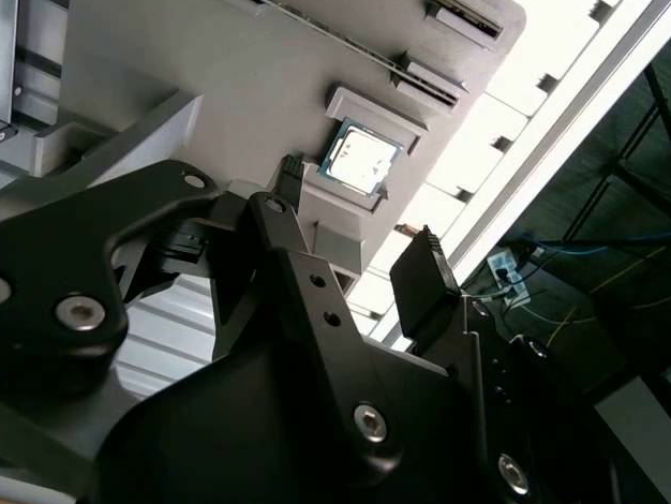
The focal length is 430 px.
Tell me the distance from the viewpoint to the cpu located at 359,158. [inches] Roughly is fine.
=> approximately 10 in
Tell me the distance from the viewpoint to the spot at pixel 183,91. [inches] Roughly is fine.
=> approximately 9 in
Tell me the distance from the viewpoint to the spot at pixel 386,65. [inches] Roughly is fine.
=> approximately 8 in
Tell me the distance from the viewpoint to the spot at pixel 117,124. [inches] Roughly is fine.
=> approximately 10 in
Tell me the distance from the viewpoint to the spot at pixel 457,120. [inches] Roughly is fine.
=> approximately 10 in
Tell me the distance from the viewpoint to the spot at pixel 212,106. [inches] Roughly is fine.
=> approximately 10 in
